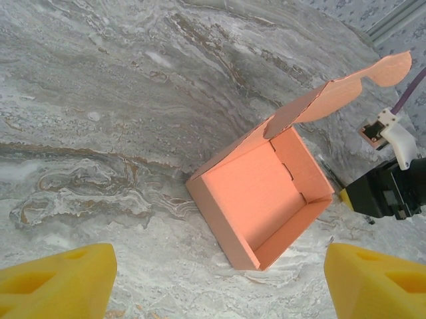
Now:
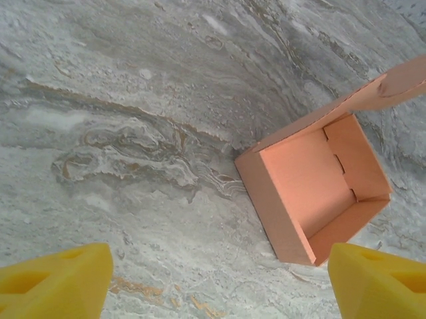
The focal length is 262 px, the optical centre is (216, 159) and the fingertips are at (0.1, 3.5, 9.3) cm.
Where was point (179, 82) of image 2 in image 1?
[127, 119]
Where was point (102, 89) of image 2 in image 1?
[53, 137]
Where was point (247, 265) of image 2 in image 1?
[204, 277]
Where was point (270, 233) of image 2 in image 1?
[223, 245]
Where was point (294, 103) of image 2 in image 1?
[241, 121]
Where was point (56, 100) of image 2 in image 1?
[10, 154]
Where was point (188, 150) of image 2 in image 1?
[139, 181]
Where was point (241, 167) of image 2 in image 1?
[191, 189]
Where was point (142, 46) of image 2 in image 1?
[88, 90]
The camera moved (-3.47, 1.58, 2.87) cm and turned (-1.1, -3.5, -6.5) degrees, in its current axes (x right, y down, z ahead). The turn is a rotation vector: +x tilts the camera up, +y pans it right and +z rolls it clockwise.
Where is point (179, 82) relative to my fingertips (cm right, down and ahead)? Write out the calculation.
Same point in image 1: (127, 119)
Lens distortion: small
Without the rotation = (127, 119) rotated by (1.1, 3.5, 6.5) degrees = (149, 106)
Disparity in x = 149 - 179 = -30 px
Pixels from centre = 149 - 216 = -67 px
Depth = (focal length * move right - pixels from centre * move ahead) / disparity = (262 * (-3.47) - (-67) * 2.87) / (-30) = (-909.14 - (-192.29)) / (-30) = -716.85 / (-30) = 23.9 cm
Right of the camera = (x - centre x) * depth / focal length = (179 - 216) * 23.9 / 262 = -3.4 cm
Down from the camera = (y - centre y) * depth / focal length = (82 - 159) * 23.9 / 262 = -7.0 cm
From the fingertips = (right, down, depth) - fingertips = (-3.4, -7.0, 23.9) - (0.1, 3.5, 9.3) = (-3.5, -10.5, 14.6) cm
If I closed now, would that point be between the fingertips? no
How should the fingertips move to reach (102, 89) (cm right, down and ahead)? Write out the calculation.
Same point in image 1: (53, 137)
Lens distortion: small
Without the rotation = (53, 137) rotated by (1.1, 3.5, 6.5) degrees = (78, 116)
Disparity in y = 116 - 89 = 27 px
Pixels from centre = 116 - 159 = -43 px
Depth = (focal length * move down - pixels from centre * move ahead) / disparity = (262 * 1.58 - (-43) * 2.87) / 27 = (413.96 - (-123.41)) / 27 = 537.37 / 27 = 19.9 cm
Right of the camera = (x - centre x) * depth / focal length = (102 - 216) * 19.9 / 262 = -8.7 cm
Down from the camera = (y - centre y) * depth / focal length = (89 - 159) * 19.9 / 262 = -5.3 cm
From the fingertips = (right, down, depth) - fingertips = (-8.7, -5.3, 19.9) - (0.1, 3.5, 9.3) = (-8.8, -8.8, 10.6) cm
If I closed now, would that point be between the fingertips? no
